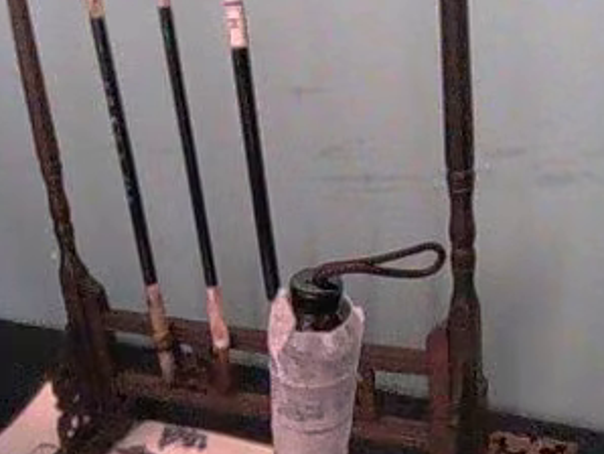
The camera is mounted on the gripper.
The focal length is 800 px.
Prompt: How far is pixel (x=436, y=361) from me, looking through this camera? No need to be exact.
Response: 0.41 m, roughly.

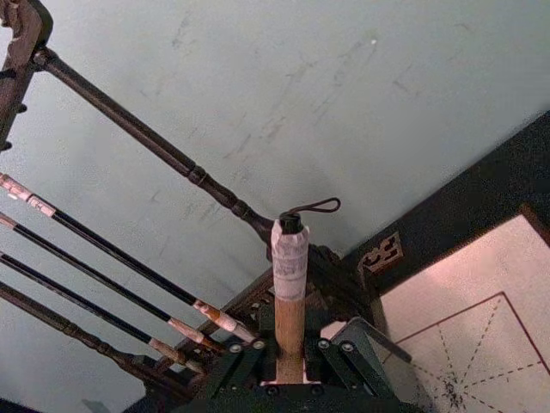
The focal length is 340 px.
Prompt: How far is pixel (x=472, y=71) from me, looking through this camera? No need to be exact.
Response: 0.29 m, roughly.

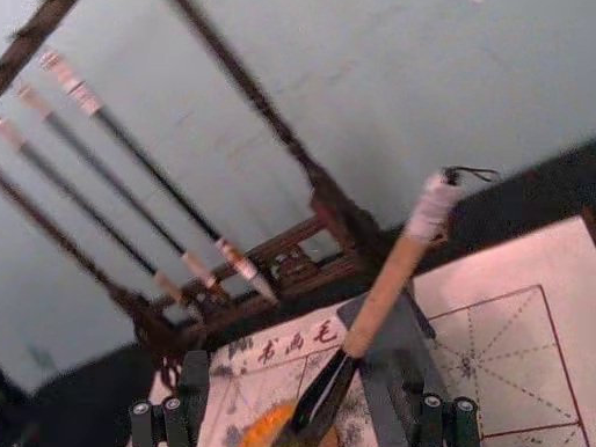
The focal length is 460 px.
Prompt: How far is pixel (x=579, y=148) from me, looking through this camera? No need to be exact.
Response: 0.40 m, roughly.

